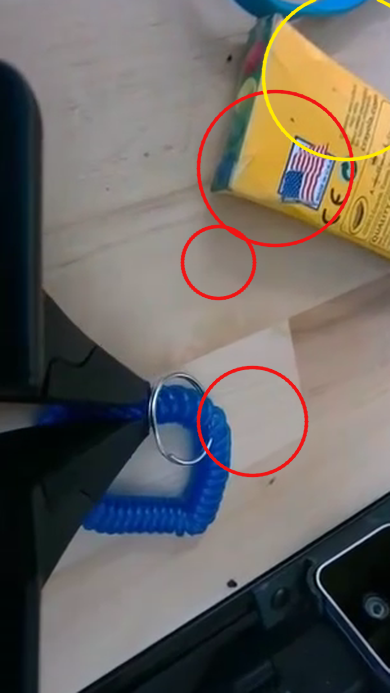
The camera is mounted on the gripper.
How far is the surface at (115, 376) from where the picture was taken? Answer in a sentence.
The depth is 0.084 m.
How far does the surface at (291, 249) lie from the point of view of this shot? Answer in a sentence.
It's roughly 0.101 m from the lens.
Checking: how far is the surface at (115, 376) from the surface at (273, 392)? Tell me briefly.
Estimated: 0.046 m.
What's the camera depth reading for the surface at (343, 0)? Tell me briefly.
Somewhere near 0.089 m.
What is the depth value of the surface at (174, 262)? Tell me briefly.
Close to 0.092 m.
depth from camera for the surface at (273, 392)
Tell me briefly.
0.111 m from the camera.
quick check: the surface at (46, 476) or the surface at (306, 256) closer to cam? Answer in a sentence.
The surface at (46, 476) is the nearer one.
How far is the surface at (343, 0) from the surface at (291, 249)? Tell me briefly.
About 0.050 m apart.
